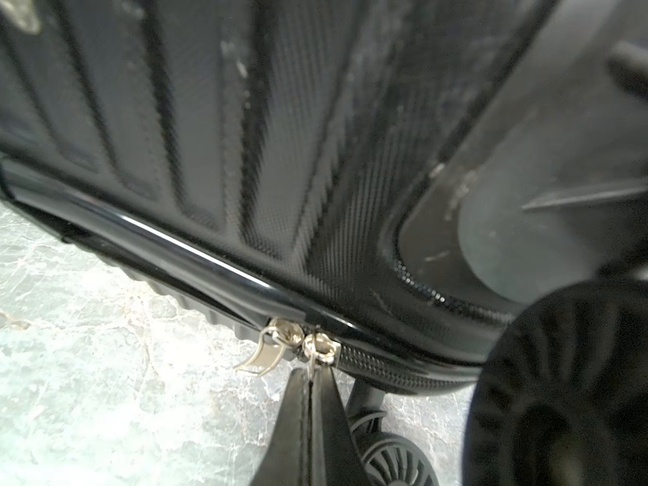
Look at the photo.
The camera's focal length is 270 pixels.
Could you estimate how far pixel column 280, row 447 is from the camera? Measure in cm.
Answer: 6.5 centimetres
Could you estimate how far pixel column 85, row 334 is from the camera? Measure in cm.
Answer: 16.8 centimetres
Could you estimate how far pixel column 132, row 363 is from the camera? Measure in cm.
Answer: 16.7 centimetres
